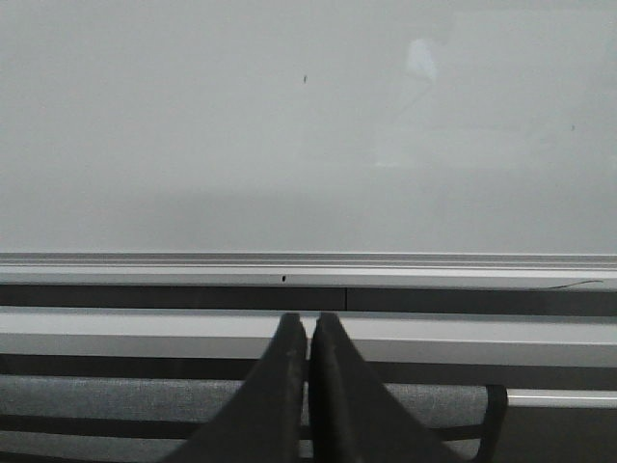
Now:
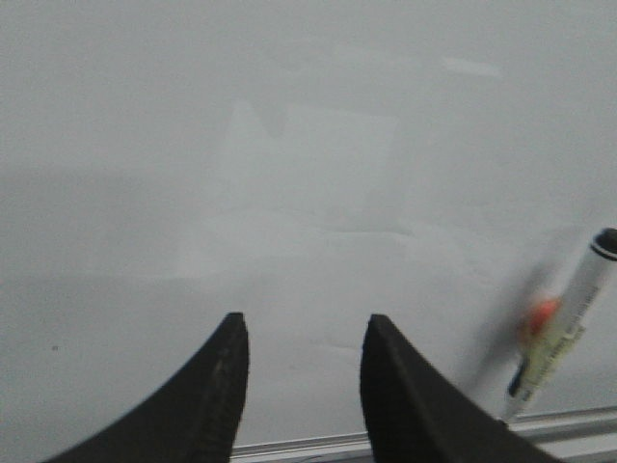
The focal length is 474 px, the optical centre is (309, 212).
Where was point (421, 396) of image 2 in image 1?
on the gripper
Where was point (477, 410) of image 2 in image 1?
on the gripper
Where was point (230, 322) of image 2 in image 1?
on the gripper
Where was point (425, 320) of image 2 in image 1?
out of view
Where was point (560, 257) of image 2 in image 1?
out of view
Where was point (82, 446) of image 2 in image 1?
on the gripper
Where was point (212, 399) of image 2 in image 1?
on the gripper
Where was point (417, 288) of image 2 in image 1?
out of view
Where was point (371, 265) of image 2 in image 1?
out of view
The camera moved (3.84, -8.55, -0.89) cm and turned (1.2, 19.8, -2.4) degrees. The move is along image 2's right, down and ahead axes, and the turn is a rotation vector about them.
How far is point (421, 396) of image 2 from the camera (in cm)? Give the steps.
Match in image 1: it moves with the camera, so can't triangulate
Depth ≈ 8.4 cm
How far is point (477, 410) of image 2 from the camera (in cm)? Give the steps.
Match in image 1: it moves with the camera, so can't triangulate
Depth ≈ 7.8 cm
